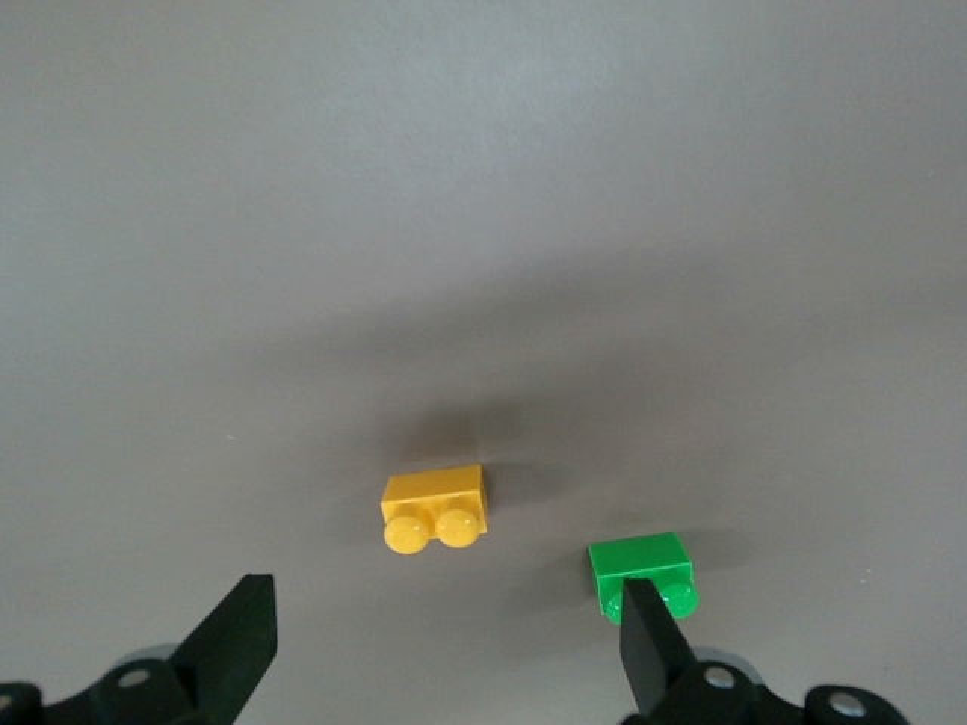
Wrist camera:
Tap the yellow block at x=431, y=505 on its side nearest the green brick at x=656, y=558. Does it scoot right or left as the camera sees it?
left
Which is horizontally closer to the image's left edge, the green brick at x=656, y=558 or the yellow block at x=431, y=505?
the yellow block
